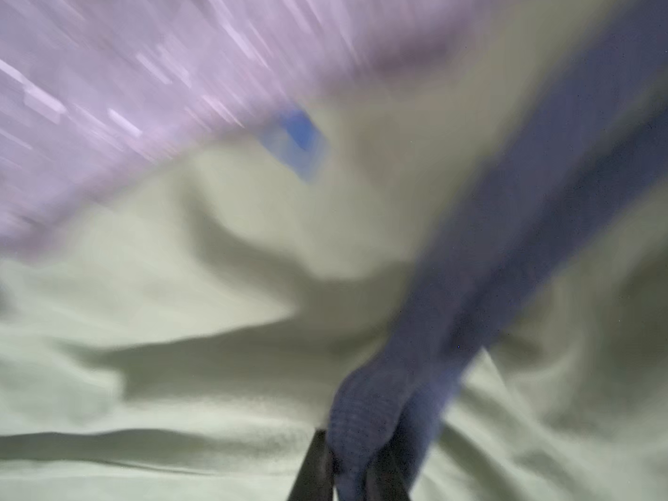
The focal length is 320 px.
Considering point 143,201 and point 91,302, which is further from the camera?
point 91,302

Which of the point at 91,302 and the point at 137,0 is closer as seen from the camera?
the point at 137,0

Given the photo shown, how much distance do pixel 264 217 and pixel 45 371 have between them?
18.9 centimetres

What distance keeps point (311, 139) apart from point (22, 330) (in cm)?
21.8

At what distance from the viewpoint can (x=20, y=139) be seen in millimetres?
168

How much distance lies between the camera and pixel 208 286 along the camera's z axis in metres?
0.150

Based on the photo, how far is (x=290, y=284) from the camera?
0.450 feet

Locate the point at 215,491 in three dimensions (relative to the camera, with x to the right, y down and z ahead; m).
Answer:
(-0.070, 0.136, 0.192)

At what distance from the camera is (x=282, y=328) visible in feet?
0.475

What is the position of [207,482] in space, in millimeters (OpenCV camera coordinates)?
(-75, 130, 192)

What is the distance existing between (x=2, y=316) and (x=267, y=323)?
185 mm

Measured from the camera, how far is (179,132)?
0.136m

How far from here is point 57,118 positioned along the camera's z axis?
157mm

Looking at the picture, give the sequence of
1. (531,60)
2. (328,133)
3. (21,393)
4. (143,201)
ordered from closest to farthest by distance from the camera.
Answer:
(531,60) < (328,133) < (143,201) < (21,393)

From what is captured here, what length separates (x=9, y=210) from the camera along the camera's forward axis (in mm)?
184

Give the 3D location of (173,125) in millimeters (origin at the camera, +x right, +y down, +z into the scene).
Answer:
(-66, -48, 136)

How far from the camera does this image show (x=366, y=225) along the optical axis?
12.0 centimetres

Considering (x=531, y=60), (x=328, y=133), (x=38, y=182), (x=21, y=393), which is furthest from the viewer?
(x=21, y=393)

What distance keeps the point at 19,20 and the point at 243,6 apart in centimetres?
11.2

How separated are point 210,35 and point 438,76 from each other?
84 millimetres

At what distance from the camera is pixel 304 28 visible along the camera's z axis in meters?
0.109

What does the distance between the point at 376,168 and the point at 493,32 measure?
0.164 feet
